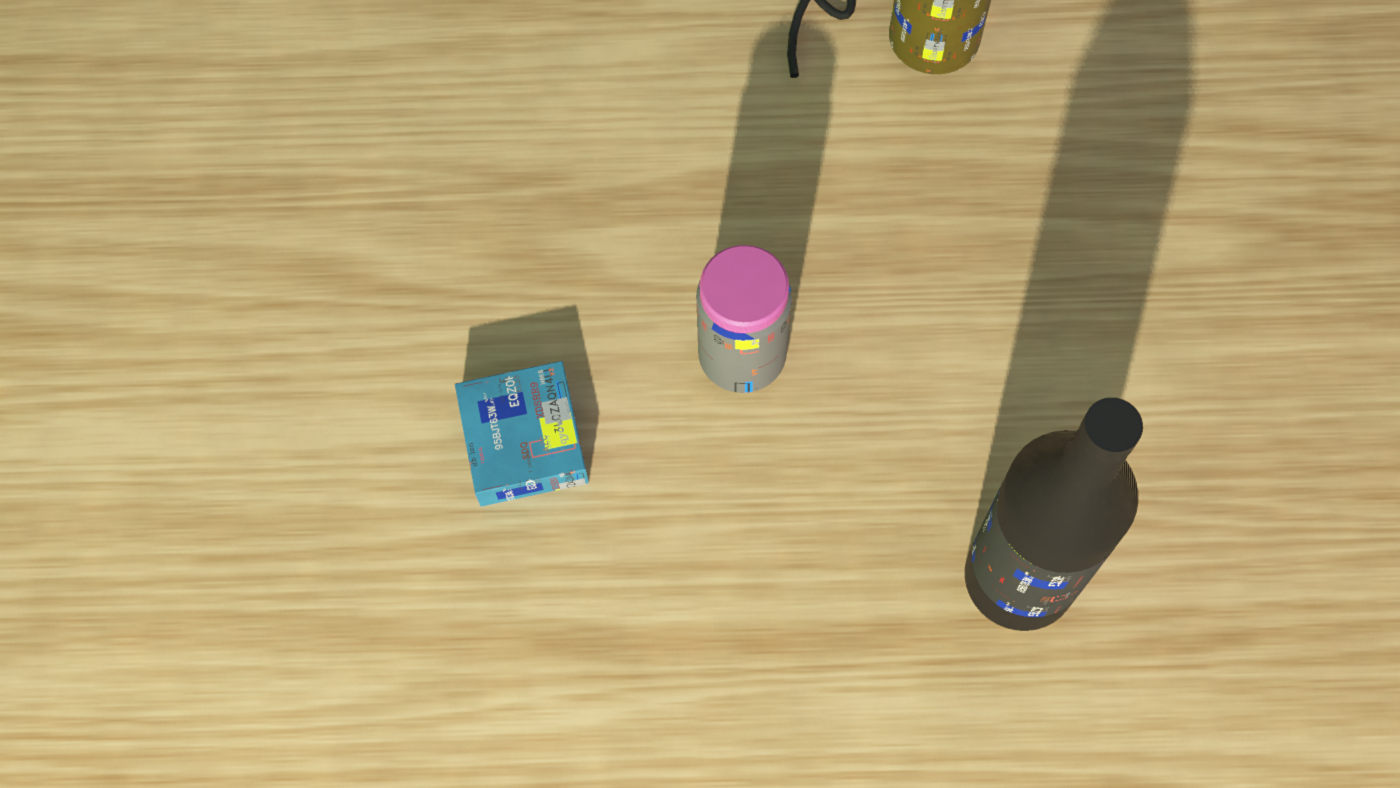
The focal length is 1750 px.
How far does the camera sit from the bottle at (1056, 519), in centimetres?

97.7 centimetres

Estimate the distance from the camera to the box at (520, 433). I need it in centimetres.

118.9 centimetres

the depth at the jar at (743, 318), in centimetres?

111.9 centimetres

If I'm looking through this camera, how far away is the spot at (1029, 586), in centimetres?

106.8 centimetres

